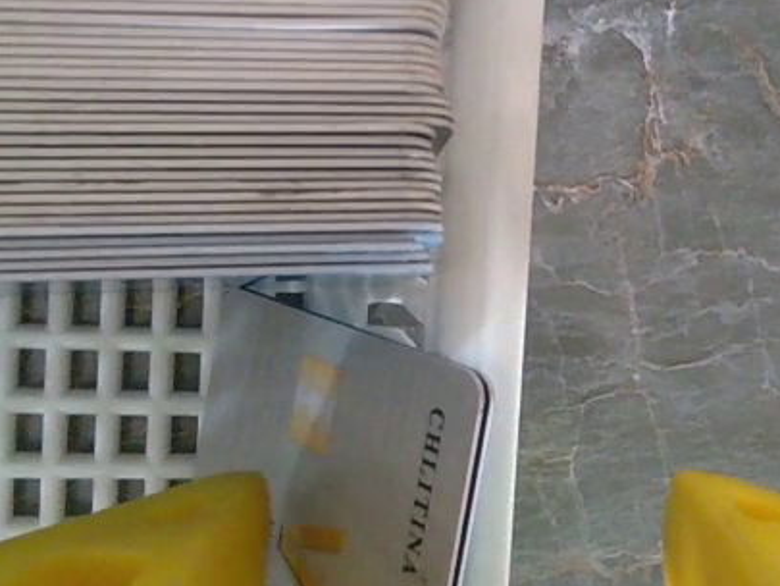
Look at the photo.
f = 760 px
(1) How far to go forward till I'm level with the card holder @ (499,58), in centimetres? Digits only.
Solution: 1.2
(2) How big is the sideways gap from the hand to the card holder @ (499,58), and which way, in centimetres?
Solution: right by 0.3
